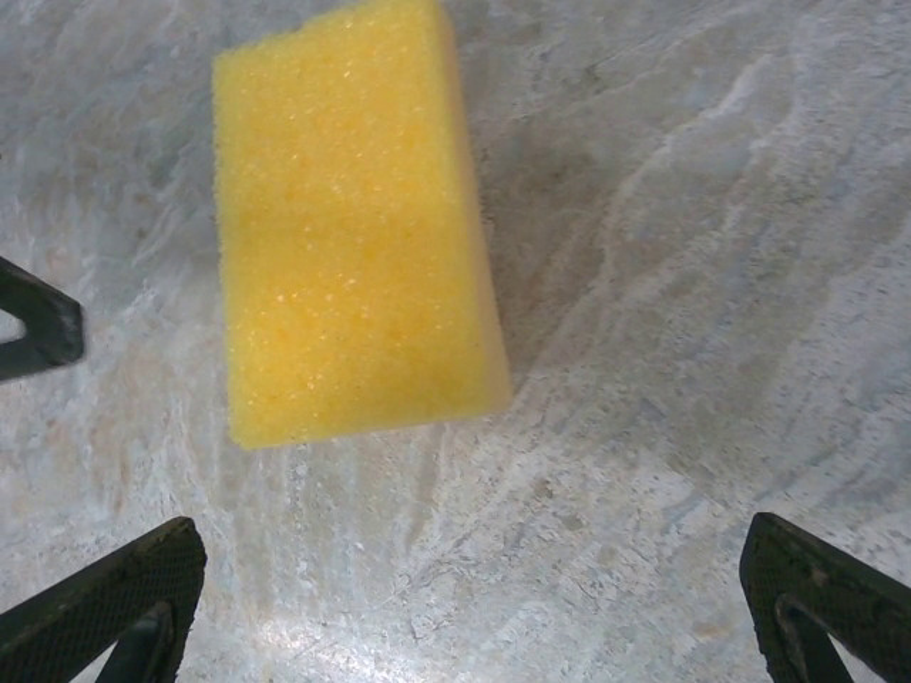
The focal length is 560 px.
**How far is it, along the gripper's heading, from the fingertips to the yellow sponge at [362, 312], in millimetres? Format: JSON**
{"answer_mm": 57}

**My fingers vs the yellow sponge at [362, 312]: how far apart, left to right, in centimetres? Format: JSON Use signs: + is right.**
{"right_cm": -2.7}

